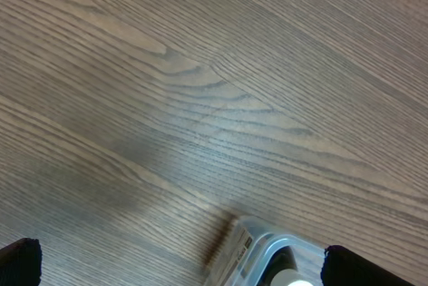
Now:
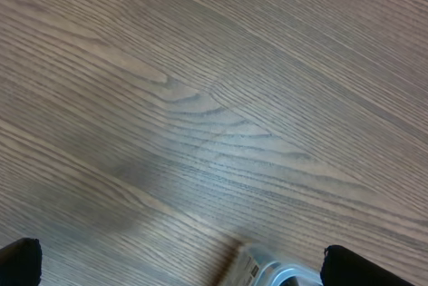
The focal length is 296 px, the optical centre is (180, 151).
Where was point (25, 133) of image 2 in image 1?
[19, 106]
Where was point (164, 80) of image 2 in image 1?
[163, 51]
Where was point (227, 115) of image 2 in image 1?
[228, 89]
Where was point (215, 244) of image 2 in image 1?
[213, 220]
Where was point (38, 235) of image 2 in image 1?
[35, 211]
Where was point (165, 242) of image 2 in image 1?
[164, 218]
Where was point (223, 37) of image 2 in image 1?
[225, 6]
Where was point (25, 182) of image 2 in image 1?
[20, 156]
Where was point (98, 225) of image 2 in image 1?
[95, 200]
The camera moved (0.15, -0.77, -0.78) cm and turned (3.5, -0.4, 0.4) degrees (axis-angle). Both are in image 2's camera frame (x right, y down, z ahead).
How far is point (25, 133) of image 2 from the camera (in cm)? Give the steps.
Same point in image 1: (19, 106)
Lens distortion: small
With the camera's turn undone = (19, 106) rotated by (-3.5, 0.4, -0.4) degrees = (23, 126)
Disparity in y = 126 - 133 = -7 px, too small to triangulate
Estimated depth: about 30.1 cm
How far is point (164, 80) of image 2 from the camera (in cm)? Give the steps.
Same point in image 1: (163, 51)
Lens distortion: small
With the camera's turn undone = (163, 51) rotated by (-3.5, 0.4, -0.4) degrees = (165, 71)
Disparity in y = 71 - 80 = -9 px, too small to triangulate
Estimated depth: about 31.8 cm
